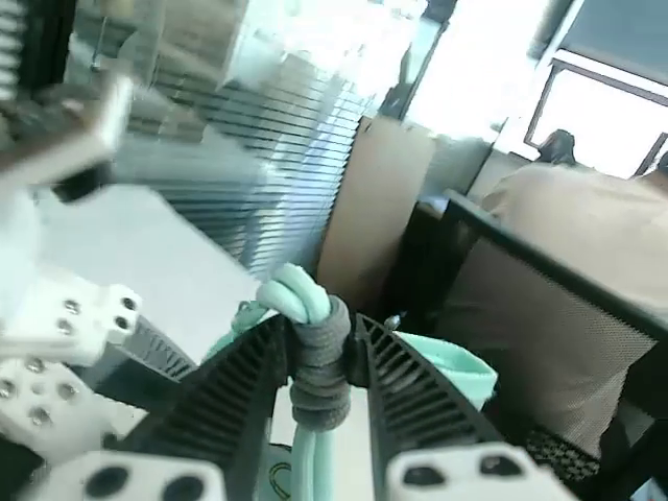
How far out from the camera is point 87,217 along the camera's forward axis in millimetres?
682

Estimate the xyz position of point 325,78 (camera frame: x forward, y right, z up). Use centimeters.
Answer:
(116.3, -4.5, 42.5)

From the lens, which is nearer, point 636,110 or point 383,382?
point 383,382

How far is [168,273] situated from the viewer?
0.64 meters

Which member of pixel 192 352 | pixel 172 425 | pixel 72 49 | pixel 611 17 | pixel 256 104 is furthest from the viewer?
pixel 611 17

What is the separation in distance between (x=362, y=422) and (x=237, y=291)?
0.26m

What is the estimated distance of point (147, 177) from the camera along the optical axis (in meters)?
0.92

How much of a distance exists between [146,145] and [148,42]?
0.593ft

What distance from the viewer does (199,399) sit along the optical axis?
0.09 metres

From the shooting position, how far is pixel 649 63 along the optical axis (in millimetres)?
1901

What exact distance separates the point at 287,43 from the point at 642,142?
5.743ft

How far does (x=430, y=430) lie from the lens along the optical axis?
0.289 ft

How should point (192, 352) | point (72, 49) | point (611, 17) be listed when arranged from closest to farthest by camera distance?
point (192, 352), point (72, 49), point (611, 17)

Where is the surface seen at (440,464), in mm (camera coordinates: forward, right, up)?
(74, 15, -34)

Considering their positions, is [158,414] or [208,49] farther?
[208,49]

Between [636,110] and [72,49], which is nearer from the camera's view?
[72,49]

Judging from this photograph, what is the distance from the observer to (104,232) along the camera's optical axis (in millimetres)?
668

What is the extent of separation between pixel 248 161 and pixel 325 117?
0.849ft

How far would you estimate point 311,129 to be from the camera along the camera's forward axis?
1221 mm

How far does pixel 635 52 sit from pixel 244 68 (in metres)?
1.75

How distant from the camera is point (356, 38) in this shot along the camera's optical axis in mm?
1168

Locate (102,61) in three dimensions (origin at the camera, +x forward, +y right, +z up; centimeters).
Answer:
(76.2, -38.9, 30.7)

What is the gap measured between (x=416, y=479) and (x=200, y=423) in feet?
0.13
